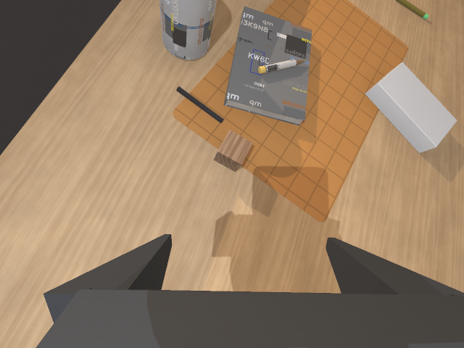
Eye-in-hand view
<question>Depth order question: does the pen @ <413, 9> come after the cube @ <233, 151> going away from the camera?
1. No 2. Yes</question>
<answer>2</answer>
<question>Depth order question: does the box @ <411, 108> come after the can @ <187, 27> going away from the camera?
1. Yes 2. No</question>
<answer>1</answer>
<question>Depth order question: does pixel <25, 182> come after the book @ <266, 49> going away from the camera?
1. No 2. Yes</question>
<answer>1</answer>
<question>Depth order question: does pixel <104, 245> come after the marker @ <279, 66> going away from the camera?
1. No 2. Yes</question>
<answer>1</answer>
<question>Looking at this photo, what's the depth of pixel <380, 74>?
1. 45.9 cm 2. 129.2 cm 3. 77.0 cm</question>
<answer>1</answer>
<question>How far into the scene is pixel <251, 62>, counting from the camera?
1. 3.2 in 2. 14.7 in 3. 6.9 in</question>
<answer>2</answer>
